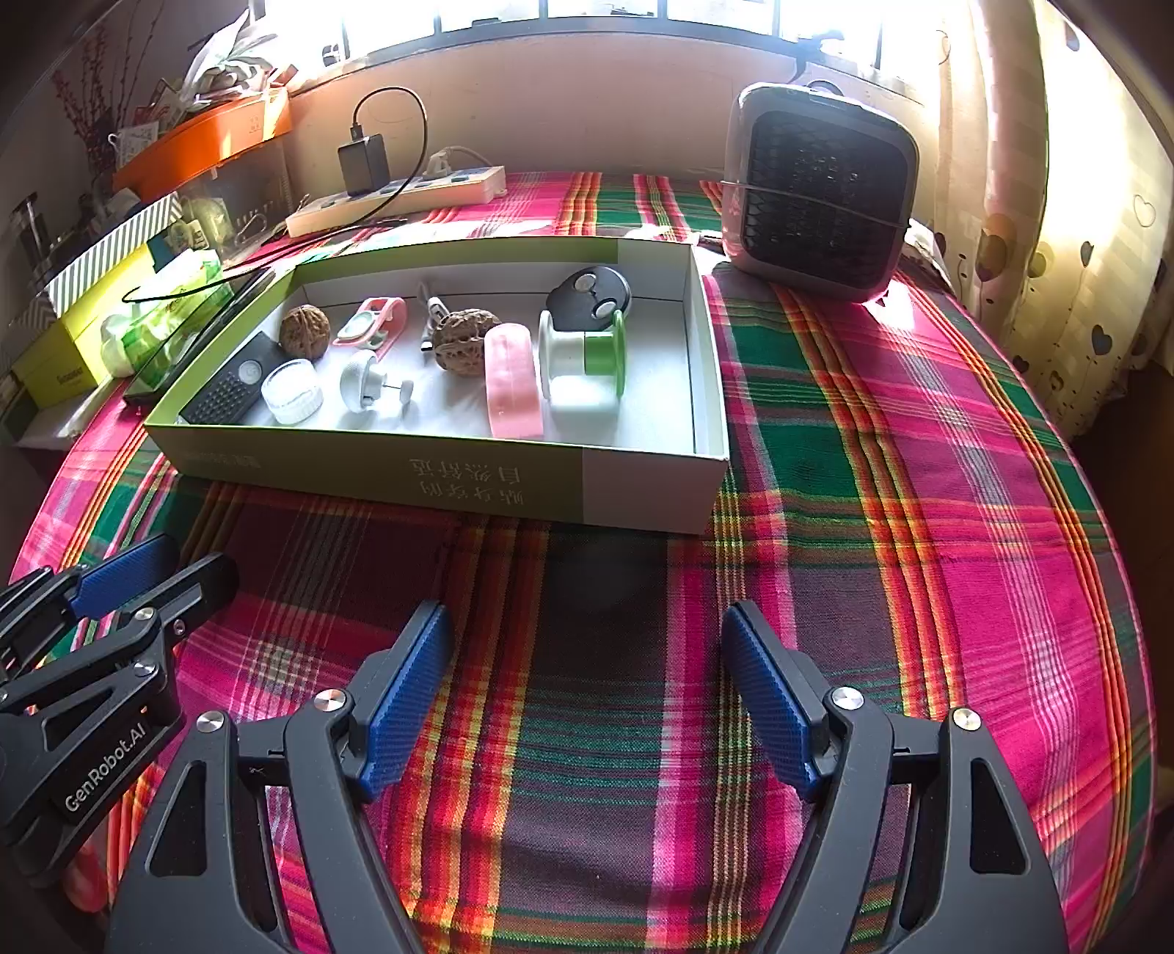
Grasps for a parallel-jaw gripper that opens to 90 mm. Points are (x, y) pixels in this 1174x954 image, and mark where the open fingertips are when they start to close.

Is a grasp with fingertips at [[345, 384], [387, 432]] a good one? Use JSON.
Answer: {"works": true}

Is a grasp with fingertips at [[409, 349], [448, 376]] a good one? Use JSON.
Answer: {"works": false, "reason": "misses"}

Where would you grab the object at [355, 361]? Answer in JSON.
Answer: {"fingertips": [[339, 456], [403, 356]]}

